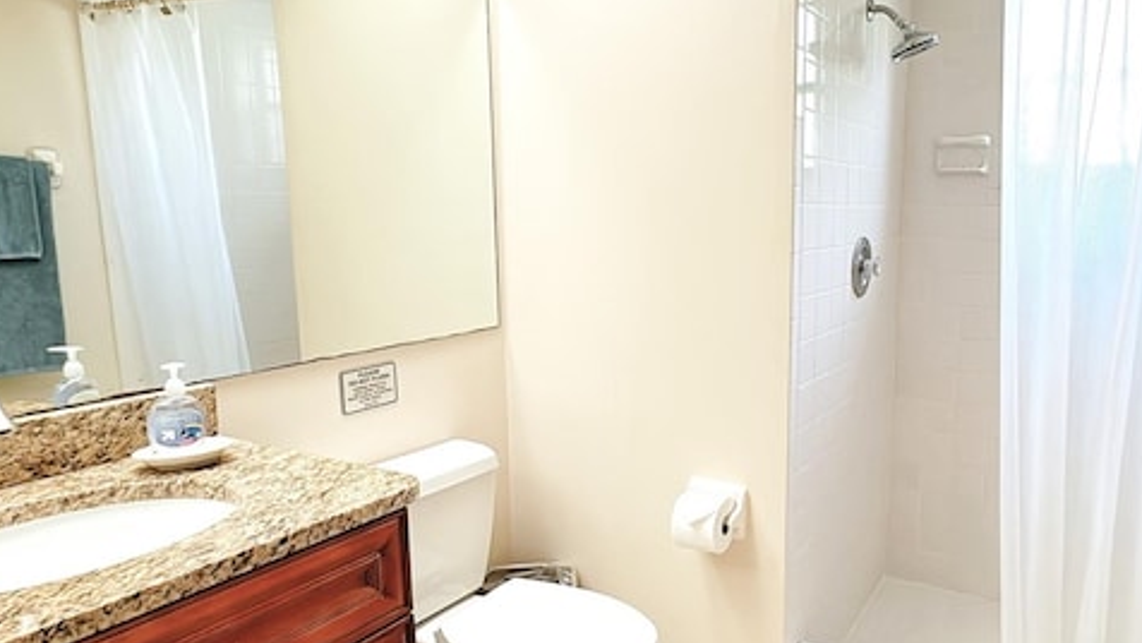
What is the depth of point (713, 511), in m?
2.100
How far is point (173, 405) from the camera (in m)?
1.502
